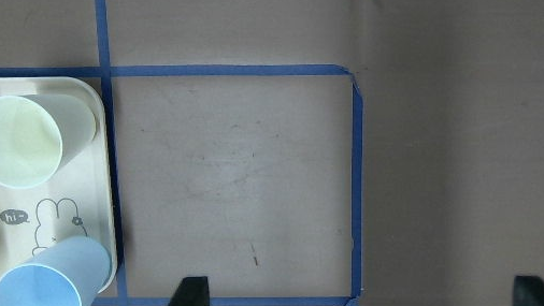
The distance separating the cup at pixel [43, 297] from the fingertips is 0.434m.
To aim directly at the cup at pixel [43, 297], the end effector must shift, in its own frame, down.
